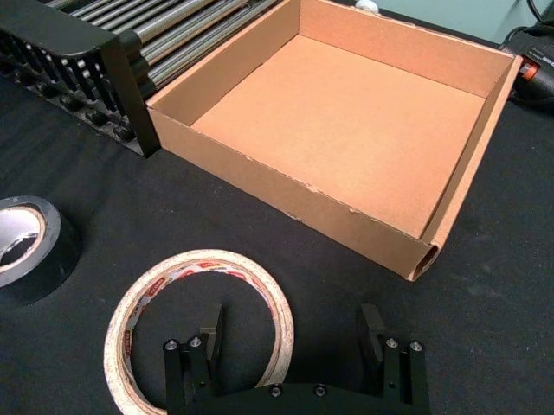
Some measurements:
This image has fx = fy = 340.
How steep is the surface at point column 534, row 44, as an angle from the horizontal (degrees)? About 26°.
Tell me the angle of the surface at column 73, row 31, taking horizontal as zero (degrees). About 1°.
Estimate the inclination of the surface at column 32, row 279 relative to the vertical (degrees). About 1°.
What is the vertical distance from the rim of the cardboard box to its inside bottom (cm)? About 3.8 cm.
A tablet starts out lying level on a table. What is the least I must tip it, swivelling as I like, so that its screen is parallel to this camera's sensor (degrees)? About 36°.
